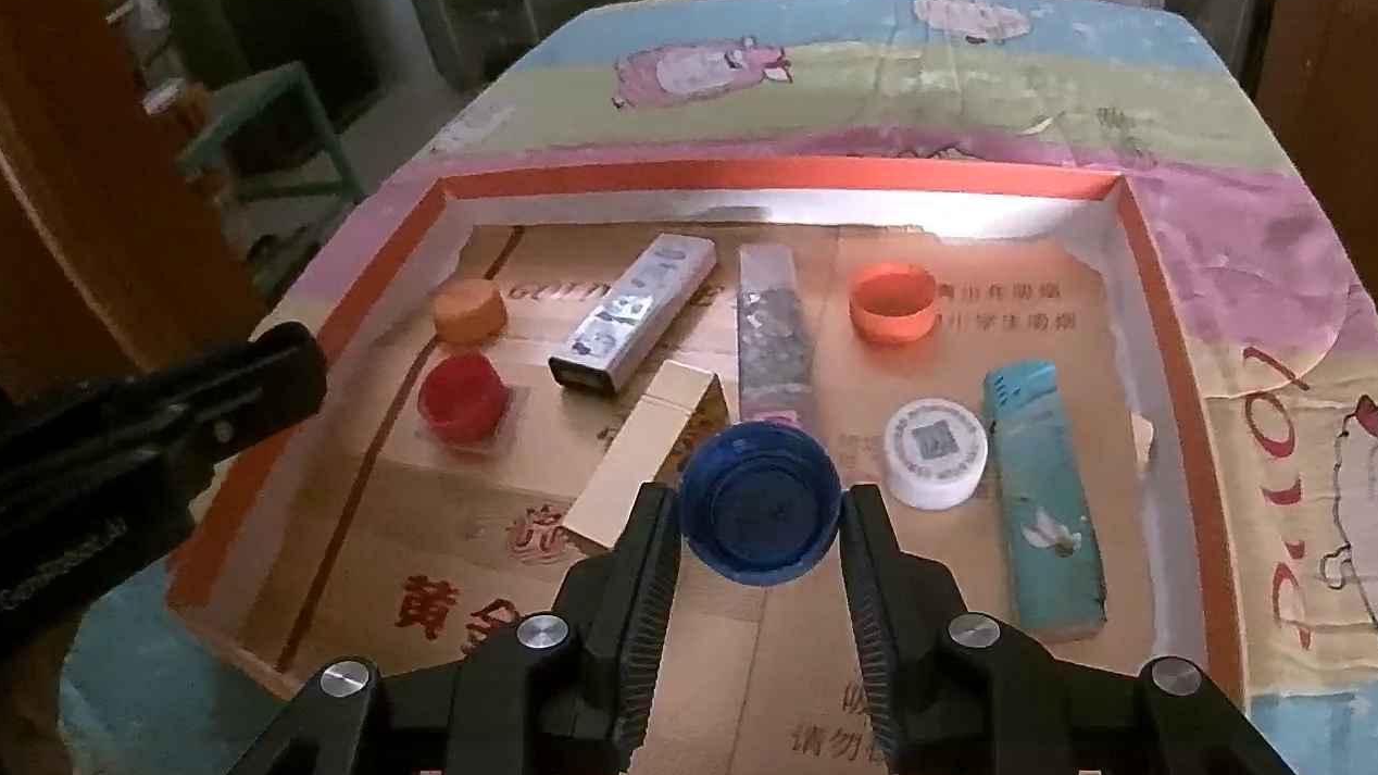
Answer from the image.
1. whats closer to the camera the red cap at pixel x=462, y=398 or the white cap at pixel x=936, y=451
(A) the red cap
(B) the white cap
(B) the white cap
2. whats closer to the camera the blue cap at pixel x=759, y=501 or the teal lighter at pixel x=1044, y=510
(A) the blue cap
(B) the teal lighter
(A) the blue cap
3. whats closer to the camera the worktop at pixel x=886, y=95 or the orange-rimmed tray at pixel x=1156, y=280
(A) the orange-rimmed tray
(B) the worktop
(A) the orange-rimmed tray
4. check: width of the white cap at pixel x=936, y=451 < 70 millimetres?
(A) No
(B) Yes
(B) Yes
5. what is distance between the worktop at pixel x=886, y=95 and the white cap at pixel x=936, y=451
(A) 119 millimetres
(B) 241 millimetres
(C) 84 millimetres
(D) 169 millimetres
(B) 241 millimetres
